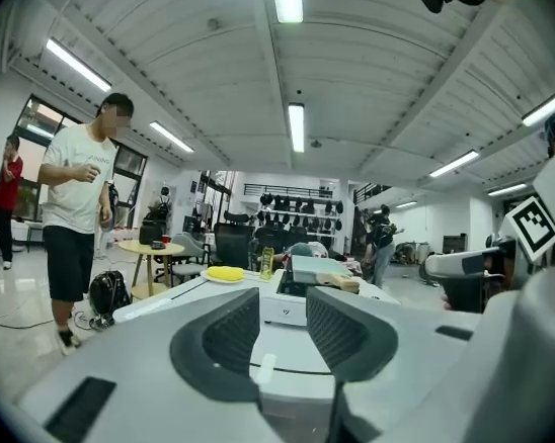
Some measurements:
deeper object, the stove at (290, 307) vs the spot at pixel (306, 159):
spot at pixel (306, 159)
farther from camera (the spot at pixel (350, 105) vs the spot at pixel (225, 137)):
spot at pixel (225, 137)
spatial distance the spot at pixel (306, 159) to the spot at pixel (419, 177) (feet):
10.7
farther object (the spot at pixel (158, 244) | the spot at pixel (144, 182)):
spot at pixel (144, 182)
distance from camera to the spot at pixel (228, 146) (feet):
11.0
